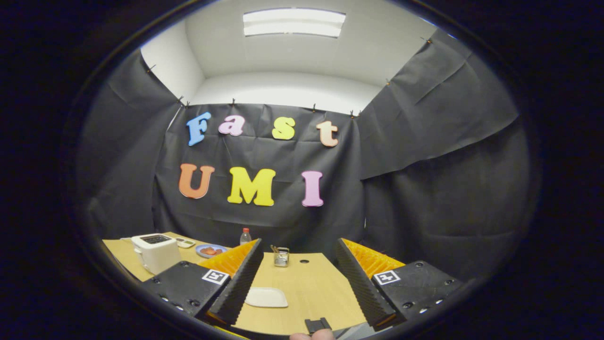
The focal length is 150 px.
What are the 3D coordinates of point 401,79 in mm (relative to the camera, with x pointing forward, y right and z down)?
(643, 615, -690)

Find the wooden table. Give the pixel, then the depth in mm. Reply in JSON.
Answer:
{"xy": [306, 278], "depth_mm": 519}

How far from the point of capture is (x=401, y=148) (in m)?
0.736

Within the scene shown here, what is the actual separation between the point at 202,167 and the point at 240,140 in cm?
41.3

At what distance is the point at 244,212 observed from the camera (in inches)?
39.85

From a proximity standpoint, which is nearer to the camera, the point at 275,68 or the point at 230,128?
the point at 230,128

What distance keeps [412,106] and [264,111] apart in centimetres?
119.1

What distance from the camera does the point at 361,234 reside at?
3.431ft

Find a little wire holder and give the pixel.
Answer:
(281, 256)

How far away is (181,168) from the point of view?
3.076ft

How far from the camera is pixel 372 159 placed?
1046 millimetres

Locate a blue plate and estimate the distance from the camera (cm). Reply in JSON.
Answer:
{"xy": [211, 250], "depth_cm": 63.6}

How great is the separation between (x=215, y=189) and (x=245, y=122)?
27.51 inches

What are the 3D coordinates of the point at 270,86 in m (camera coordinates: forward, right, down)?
(1.595, -0.461, -1.256)

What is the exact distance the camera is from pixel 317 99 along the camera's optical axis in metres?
1.526

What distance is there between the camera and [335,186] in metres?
1.180

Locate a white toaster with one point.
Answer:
(155, 252)

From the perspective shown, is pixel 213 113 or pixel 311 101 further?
pixel 311 101

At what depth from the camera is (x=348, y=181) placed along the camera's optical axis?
1.173 metres

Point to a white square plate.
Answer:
(266,298)

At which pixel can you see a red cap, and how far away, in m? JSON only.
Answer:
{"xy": [245, 230], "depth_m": 0.704}

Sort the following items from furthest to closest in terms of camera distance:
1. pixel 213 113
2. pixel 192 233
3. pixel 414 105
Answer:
pixel 213 113
pixel 192 233
pixel 414 105

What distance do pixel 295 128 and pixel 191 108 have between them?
1.154m
